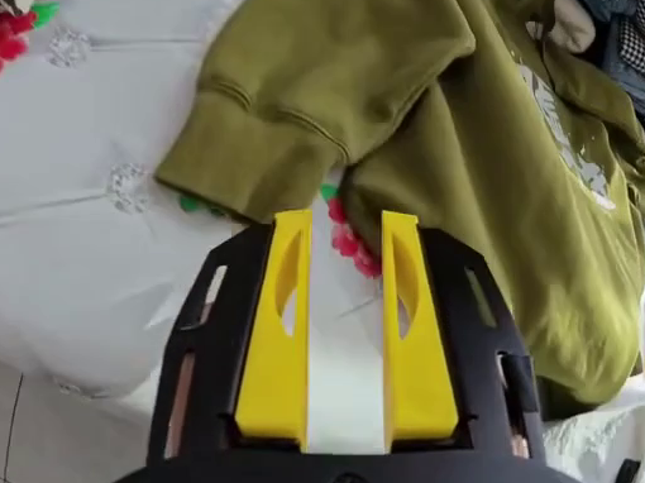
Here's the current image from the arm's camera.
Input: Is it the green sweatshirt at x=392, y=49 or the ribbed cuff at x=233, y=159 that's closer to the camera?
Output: The nearer one is the ribbed cuff.
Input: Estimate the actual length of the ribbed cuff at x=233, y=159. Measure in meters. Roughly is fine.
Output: Estimated 0.09 meters.
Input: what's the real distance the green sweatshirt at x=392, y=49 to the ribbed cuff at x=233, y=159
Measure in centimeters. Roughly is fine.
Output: It comes to 16 centimeters.
